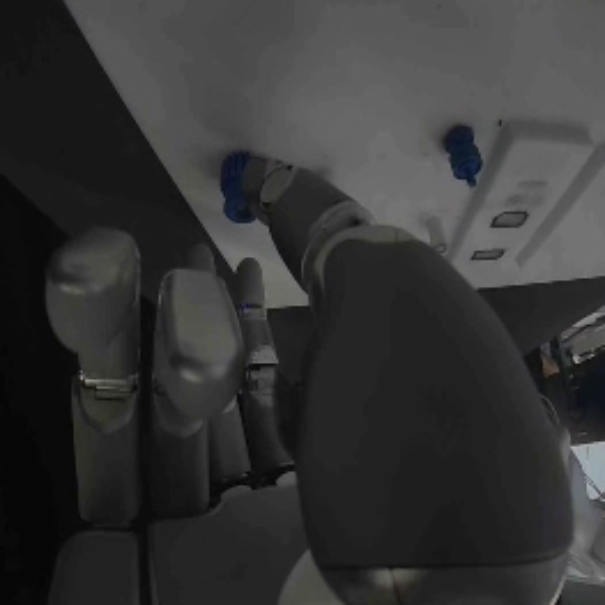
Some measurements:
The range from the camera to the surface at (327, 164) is 0.138 metres.
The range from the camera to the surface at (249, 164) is 0.127 metres.
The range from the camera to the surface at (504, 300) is 0.288 metres.
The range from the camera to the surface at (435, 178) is 0.145 metres.
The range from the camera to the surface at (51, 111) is 0.098 metres.
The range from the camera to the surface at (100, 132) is 0.113 metres.
